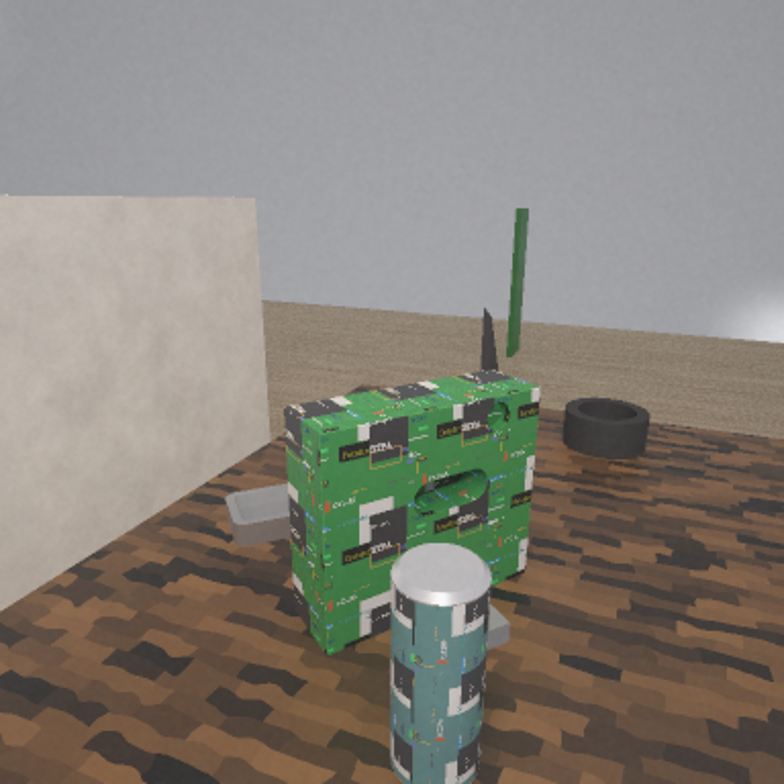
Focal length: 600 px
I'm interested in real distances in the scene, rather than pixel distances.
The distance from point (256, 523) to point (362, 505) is 19 cm.
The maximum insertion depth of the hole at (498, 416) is 1 cm.
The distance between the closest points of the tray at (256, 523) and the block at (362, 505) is 10 cm.
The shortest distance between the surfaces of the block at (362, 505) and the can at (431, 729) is 8 cm.
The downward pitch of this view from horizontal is 18°.
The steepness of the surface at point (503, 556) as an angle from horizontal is 90°.
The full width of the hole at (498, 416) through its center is 2 cm.
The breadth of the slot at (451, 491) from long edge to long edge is 3 cm.
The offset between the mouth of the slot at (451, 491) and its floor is 3 cm.
